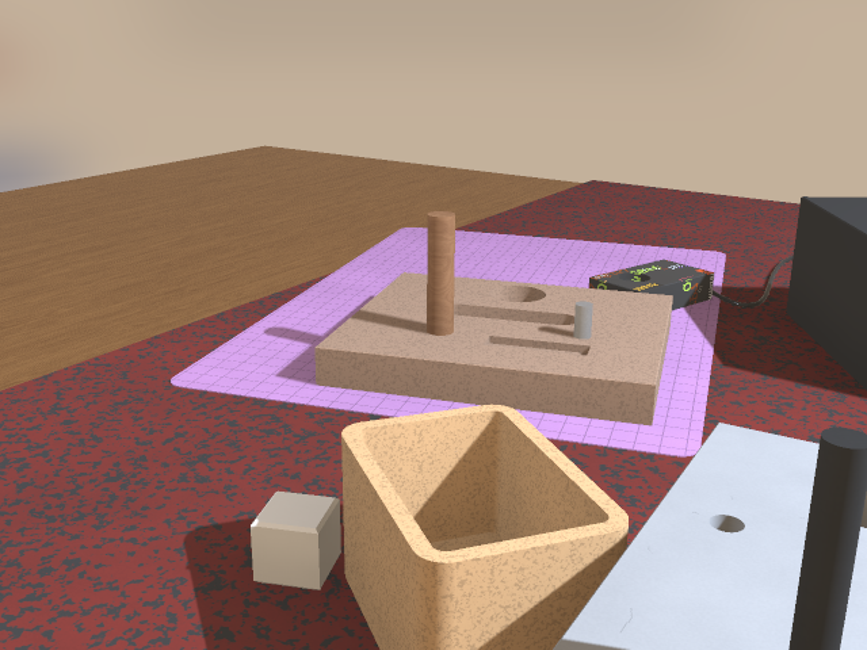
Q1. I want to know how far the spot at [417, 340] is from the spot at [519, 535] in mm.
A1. 190

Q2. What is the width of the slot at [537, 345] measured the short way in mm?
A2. 15

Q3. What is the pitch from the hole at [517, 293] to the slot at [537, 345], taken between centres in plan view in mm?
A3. 93

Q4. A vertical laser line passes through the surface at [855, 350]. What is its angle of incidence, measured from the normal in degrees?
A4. 90

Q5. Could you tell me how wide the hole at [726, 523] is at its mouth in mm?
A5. 10

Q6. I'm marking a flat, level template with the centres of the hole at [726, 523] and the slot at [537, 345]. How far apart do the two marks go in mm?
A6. 245

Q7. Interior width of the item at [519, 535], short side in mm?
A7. 54

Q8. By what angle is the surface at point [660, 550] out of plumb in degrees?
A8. 90

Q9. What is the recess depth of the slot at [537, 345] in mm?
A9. 4

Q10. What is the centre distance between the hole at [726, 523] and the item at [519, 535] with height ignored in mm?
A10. 78

